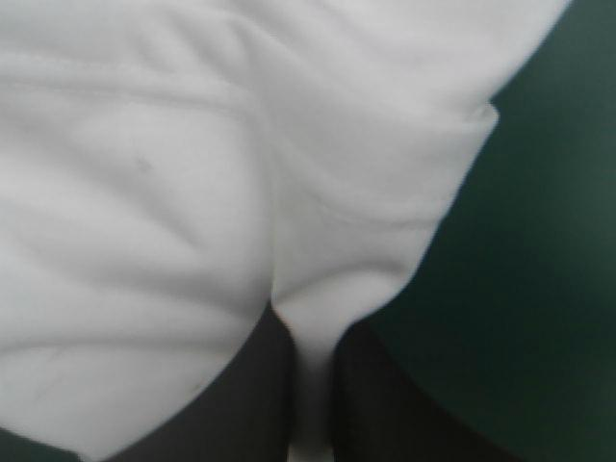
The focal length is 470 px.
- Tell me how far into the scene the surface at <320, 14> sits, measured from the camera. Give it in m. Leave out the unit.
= 0.113
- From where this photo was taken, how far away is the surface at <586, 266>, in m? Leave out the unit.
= 0.101
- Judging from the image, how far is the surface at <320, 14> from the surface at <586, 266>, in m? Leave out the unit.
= 0.081
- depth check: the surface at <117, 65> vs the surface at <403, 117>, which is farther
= surface at <117, 65>
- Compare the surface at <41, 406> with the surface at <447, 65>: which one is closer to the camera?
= surface at <447, 65>
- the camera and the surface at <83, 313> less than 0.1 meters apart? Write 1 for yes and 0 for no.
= 0
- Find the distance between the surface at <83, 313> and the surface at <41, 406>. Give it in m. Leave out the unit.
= 0.035
